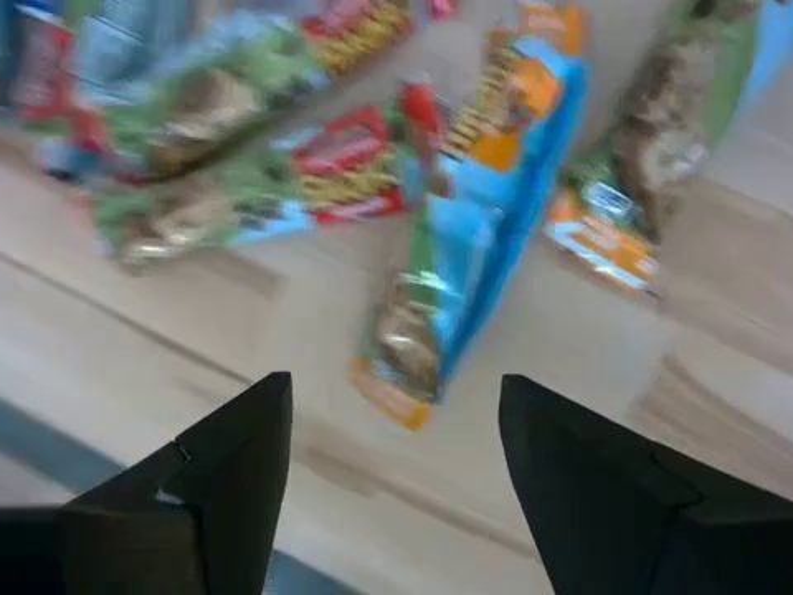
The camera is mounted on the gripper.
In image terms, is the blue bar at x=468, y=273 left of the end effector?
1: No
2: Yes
1: No

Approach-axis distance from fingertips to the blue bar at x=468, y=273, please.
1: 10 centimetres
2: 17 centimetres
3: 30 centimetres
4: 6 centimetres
4: 6 centimetres

